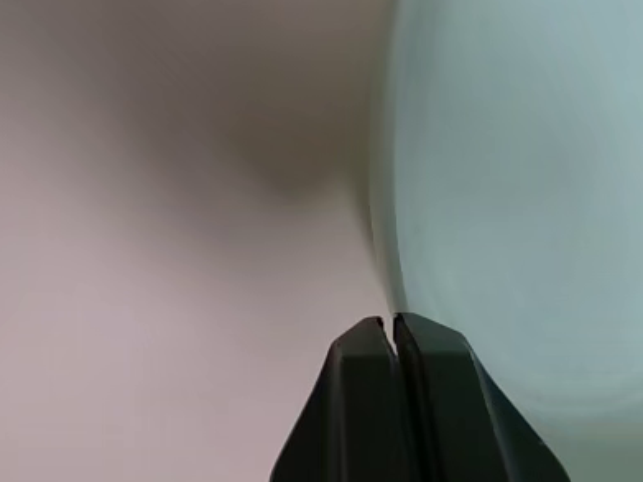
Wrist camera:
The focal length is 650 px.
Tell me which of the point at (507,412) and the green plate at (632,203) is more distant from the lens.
The green plate at (632,203)

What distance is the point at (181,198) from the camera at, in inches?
5.7 in

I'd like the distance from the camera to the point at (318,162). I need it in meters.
0.154 m

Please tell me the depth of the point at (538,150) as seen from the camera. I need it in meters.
0.137 m

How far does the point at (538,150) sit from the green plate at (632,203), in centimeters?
3.5 cm

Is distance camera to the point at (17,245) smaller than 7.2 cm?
No

